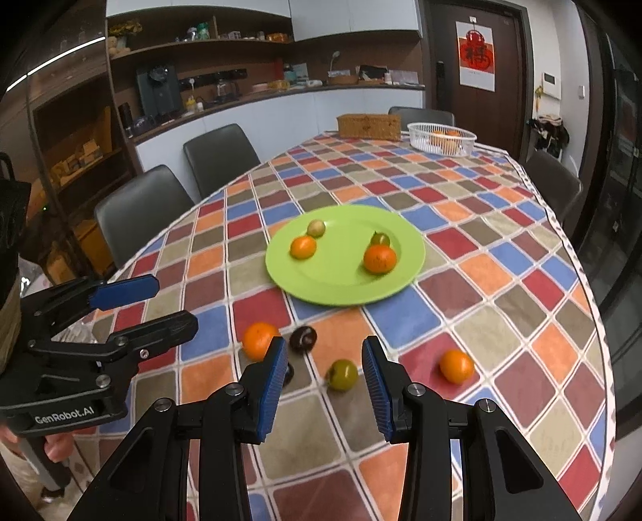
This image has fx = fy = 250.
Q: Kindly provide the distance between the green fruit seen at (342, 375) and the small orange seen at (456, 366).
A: 10.3 cm.
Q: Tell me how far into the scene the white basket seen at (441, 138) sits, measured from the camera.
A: 65.5 cm.
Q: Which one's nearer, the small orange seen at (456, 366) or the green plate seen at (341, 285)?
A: The small orange.
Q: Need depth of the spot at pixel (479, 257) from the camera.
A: 32.0 cm.
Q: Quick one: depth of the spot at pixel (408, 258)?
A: 30.8 cm.
